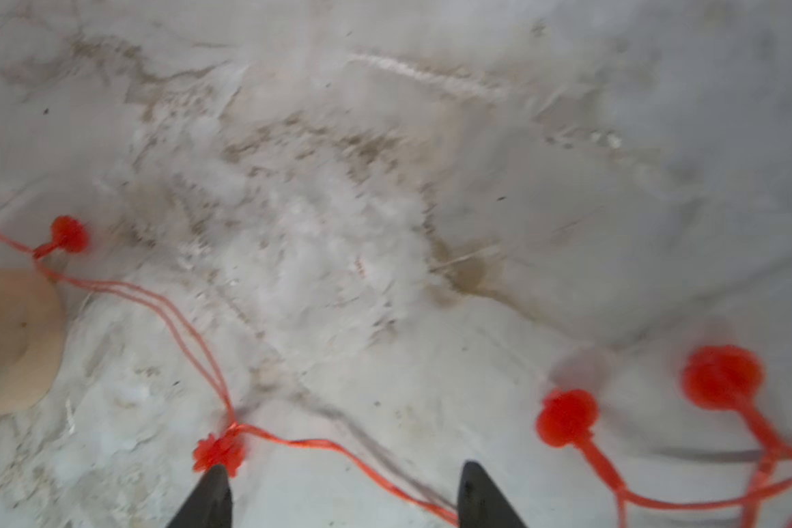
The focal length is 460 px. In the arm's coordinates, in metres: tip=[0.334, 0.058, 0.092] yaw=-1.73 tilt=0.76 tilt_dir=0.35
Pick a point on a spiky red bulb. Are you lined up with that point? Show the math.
Spiky red bulb: pixel (725, 373)
Spot straight below the gripper: (439, 416)
Offset right in the picture ~ 0.085 m
Offset up in the picture ~ 0.019 m
Picture right, in the arm's axes = (cos(yaw), sin(yaw)) = (cos(-1.73), sin(-1.73)) = (-0.159, -0.987)
Picture up, in the arm's axes = (-sin(yaw), cos(yaw)) = (0.987, -0.159)
Move = offset right * picture right + offset up * picture up = 0.085 * (-0.159, -0.987) + 0.019 * (0.987, -0.159) = (0.005, -0.087) m
Goal = tip + move = (0.334, 0.058) + (0.005, -0.087) = (0.339, -0.029) m
Length of the move = sqrt(0.005**2 + (-0.087)**2) = 0.087 m
Lined up (within 0.02 m)? 0.087 >= 0.02, so no
